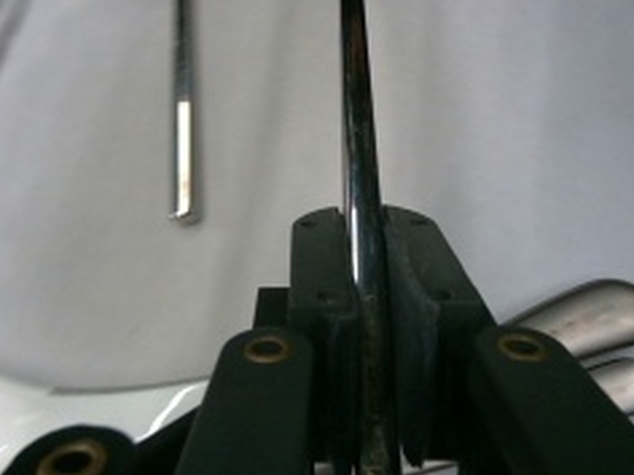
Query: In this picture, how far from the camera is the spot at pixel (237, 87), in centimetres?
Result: 19.3
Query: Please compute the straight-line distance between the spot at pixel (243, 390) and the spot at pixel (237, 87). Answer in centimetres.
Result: 14.5
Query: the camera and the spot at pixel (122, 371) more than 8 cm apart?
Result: yes
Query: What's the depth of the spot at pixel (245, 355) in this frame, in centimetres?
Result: 7.2
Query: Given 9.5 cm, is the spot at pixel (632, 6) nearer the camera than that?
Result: no
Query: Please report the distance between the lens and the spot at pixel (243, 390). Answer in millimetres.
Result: 65
